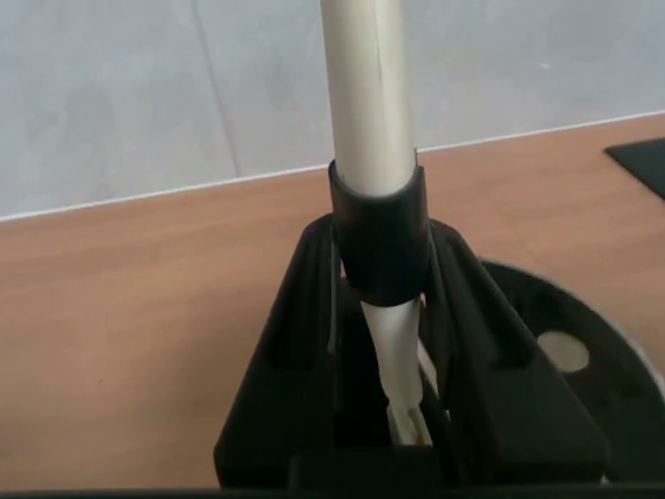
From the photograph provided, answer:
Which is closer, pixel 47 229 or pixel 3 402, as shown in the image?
pixel 3 402

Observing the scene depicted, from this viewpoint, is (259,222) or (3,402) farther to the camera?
(259,222)

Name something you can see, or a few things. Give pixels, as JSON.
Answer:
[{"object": "utensil", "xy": [363, 83]}]

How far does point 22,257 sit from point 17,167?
0.115 meters

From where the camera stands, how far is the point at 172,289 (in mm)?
456

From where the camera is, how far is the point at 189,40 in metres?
0.487

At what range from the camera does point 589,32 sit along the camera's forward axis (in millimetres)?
564

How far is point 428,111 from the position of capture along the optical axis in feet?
1.947

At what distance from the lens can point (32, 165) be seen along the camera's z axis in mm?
541

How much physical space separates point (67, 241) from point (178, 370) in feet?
0.784

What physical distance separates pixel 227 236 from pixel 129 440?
23.3 cm

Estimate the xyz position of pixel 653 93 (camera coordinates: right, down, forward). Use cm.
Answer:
(46.7, -22.7, 64.3)

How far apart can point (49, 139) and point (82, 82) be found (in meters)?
0.083

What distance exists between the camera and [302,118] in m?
0.568

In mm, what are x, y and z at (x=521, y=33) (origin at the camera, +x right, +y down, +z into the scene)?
(232, -264, 550)

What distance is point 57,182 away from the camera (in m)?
0.560

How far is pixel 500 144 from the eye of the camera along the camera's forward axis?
24.43 inches

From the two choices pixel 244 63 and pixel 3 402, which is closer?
pixel 3 402
